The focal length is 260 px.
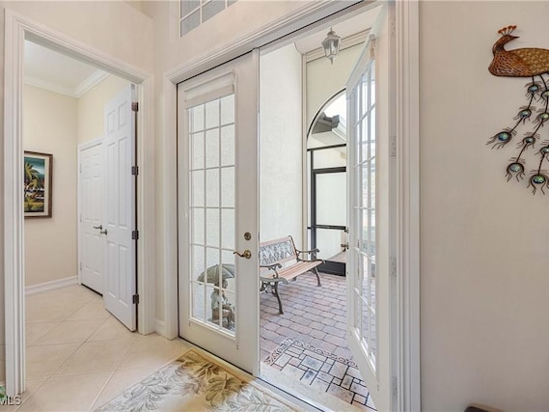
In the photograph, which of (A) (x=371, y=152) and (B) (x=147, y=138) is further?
(B) (x=147, y=138)

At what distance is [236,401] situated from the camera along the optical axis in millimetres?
1590

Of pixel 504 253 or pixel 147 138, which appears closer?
pixel 504 253

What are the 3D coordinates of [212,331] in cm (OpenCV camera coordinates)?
(-50, 101, 206)

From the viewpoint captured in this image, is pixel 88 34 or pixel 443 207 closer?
pixel 443 207

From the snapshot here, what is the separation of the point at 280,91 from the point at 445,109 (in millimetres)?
3444

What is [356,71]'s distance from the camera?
6.20 ft

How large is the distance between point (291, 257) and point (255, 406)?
2569mm

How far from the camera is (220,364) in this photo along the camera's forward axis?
76.5 inches

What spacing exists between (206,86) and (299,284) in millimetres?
3124

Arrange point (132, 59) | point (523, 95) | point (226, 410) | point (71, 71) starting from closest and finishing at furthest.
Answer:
point (523, 95), point (226, 410), point (132, 59), point (71, 71)

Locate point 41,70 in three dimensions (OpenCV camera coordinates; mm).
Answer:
(-3055, -1764, 3242)

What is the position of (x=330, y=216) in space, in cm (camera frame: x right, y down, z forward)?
(102, 20, 484)

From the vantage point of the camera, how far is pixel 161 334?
7.67ft

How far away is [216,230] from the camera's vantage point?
2.06 m

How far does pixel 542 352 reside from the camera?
3.42 feet

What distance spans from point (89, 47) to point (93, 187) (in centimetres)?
221

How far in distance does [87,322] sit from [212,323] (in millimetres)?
1554

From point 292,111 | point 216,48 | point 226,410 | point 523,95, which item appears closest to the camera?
point 523,95

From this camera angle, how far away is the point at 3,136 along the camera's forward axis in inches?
59.7

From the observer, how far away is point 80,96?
12.5 feet

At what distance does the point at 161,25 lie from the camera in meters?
2.30

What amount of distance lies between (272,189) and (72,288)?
10.7 ft
